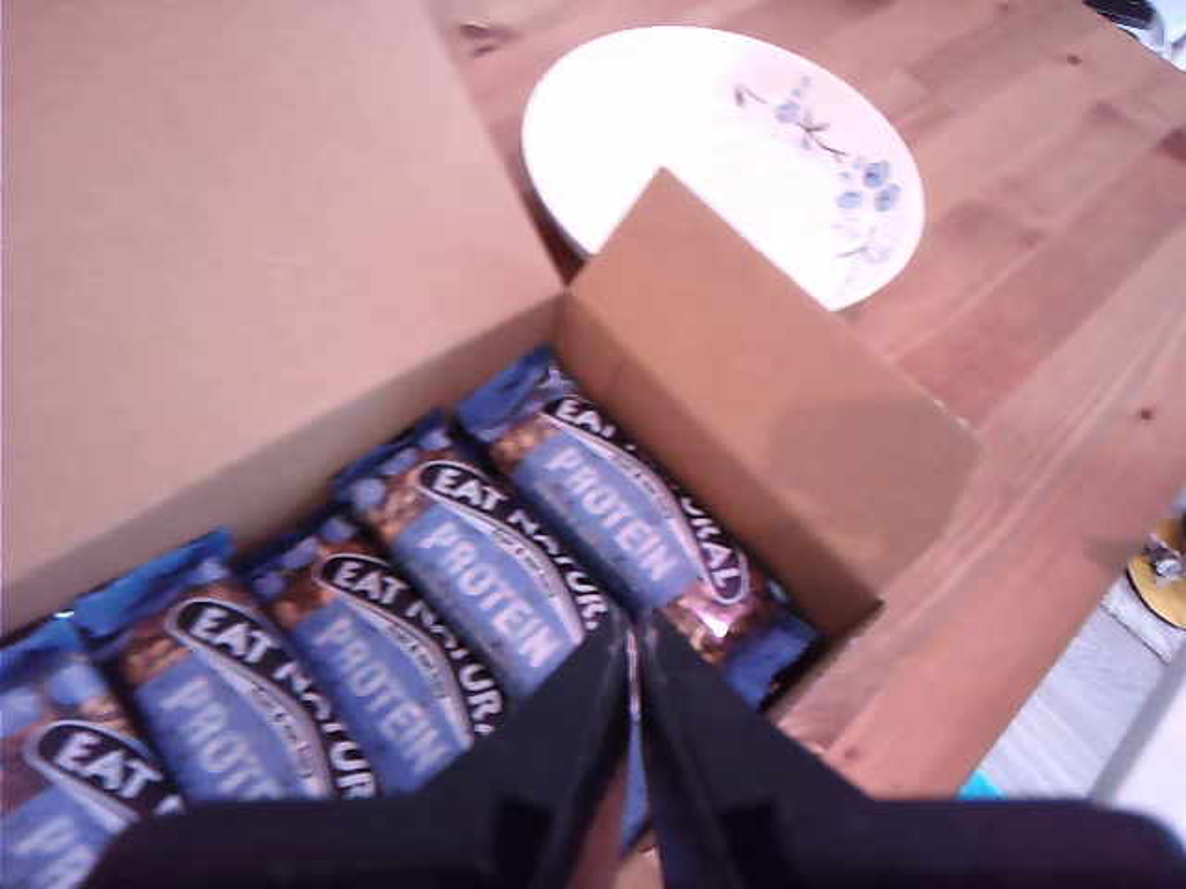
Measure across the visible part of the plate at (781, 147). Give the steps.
Physical size ≈ 19.5 cm
Edges: (524, 114), (921, 201)
Size in pixels = √((921 - 524)² + (201 - 114)²) = 406 px
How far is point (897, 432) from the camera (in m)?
0.232
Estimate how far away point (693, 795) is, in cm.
8.5
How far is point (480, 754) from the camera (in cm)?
8.8
